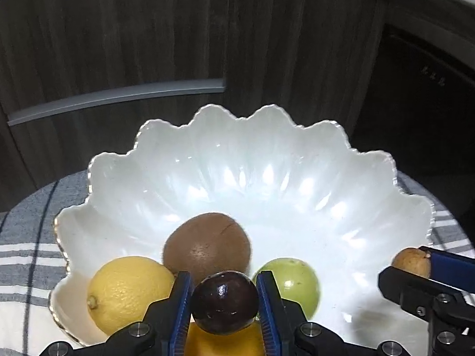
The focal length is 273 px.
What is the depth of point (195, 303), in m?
0.106
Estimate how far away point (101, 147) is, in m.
0.676
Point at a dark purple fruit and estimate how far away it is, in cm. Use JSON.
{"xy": [224, 302], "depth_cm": 10.3}
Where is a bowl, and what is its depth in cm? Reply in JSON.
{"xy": [271, 156], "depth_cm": 26.8}
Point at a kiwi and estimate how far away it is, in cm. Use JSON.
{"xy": [208, 247], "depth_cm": 17.0}
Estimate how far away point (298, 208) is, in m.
0.260
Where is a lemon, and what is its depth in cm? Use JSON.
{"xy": [127, 292], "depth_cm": 13.0}
